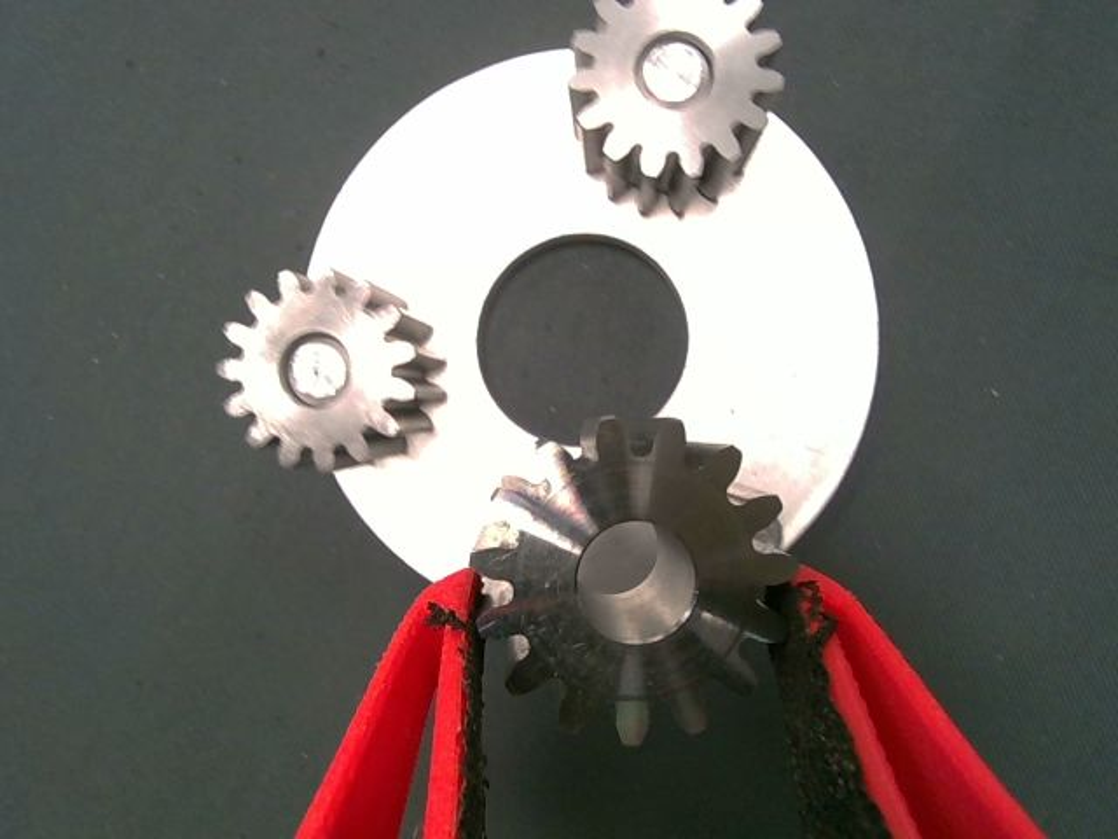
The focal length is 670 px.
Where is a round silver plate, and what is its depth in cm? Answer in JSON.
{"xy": [479, 179], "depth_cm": 16.4}
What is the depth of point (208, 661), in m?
0.178
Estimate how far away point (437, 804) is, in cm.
6.2
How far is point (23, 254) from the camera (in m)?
0.181
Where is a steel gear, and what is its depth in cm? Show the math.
Pixel: (336, 367)
Endpoints: (327, 471), (334, 273)
Size in pixels = √((334 - 327)² + (471 - 273)²) = 198 px
Physical size ≈ 4.2 cm
Depth = focal length × physical size / size in pixels = 670 × 4.2 / 198 = 14.2 cm
